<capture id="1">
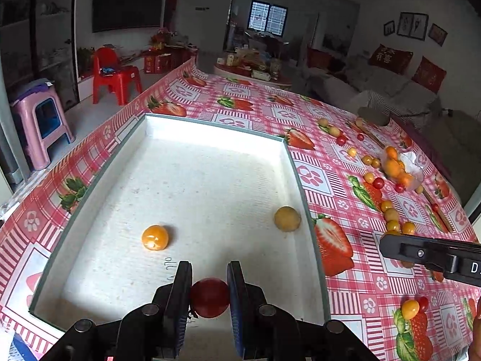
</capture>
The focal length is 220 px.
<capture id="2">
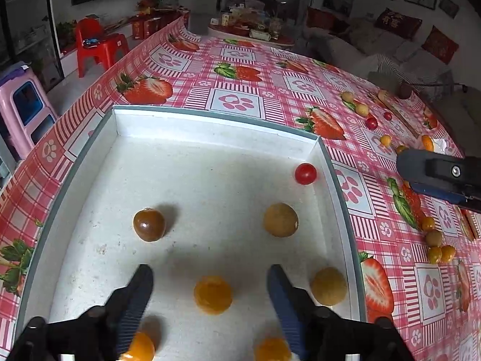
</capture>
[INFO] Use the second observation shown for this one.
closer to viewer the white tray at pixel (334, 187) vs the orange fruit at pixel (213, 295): The orange fruit
